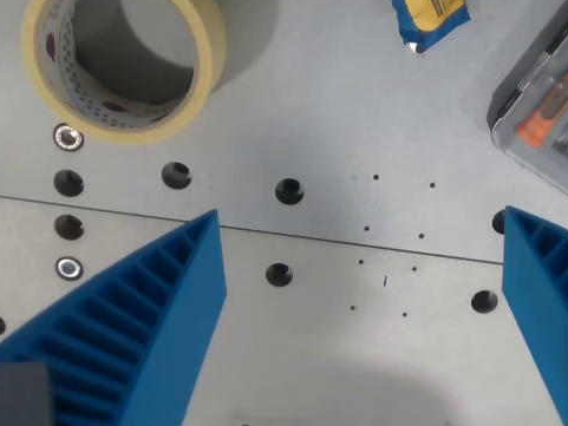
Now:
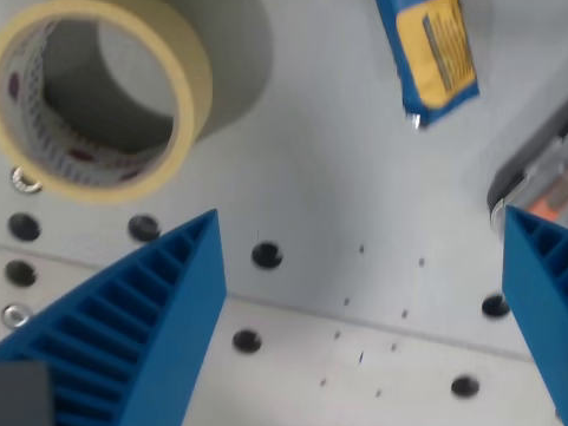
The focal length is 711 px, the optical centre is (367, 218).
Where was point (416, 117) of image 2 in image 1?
[412, 45]
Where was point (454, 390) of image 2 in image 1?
[474, 306]
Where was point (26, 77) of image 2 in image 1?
[60, 39]
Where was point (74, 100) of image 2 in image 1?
[104, 60]
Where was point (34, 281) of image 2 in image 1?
[82, 233]
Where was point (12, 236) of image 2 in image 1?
[58, 192]
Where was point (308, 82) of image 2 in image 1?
[312, 22]
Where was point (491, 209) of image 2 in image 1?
[492, 127]
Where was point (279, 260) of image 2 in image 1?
[301, 195]
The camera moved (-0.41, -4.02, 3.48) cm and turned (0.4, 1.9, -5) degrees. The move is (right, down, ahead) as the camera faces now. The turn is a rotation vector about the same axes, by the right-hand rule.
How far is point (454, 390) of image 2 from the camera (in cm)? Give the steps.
Match in image 1: (474, 306)
Lens distortion: small
Corrected for the turn = (474, 306) rotated by (-0.4, -1.9, 5) degrees = (442, 319)
Disparity in y = 319 - 390 = -71 px
Pixels from centre = 319 - 218 = 101 px
Depth = (focal length · move down - pixels from centre · move ahead) / disparity = (711 · (-4.02) - 101 · 3.48) / (-71) = (-2858.22 - 351.48) / (-71) = -3209.7 / (-71) = 45.2 cm
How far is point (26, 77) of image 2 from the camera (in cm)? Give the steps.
Match in image 1: (60, 39)
Lens distortion: small
Corrected for the turn = (60, 39) rotated by (-0.4, -1.9, 5) degrees = (49, 14)
Disparity in y = 14 - 77 = -63 px
Pixels from centre = 14 - 218 = -204 px
Depth = (focal length · move down - pixels from centre · move ahead) / disparity = (711 · (-4.02) - (-204) · 3.48) / (-63) = (-2858.22 - (-709.92)) / (-63) = -2148.3 / (-63) = 34.1 cm
